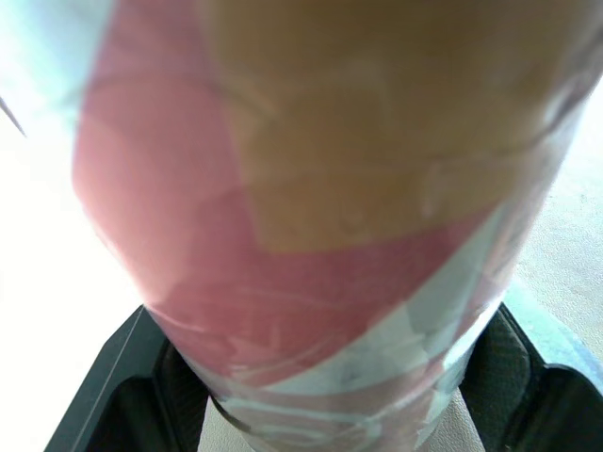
Operator: What's the range from the camera to the spot at (301, 56)?
Robot: 3.6 cm
Operator: Which is closer to the camera if you compare the spot at (196, 39) and the spot at (94, 410)?
Robot: the spot at (196, 39)
Operator: What's the camera's distance to the spot at (234, 79)?
Robot: 3.8 cm
Operator: Looking at this photo, what's the depth of the spot at (518, 341)?
Robot: 6.1 cm
Operator: depth of the spot at (537, 332)
Robot: 6.2 cm
Operator: The spot at (193, 431): more than 20 cm from the lens or not? True or false?
Robot: false
Operator: Could you work out the distance between the spot at (193, 431) and the spot at (234, 79)?
Robot: 6.5 cm
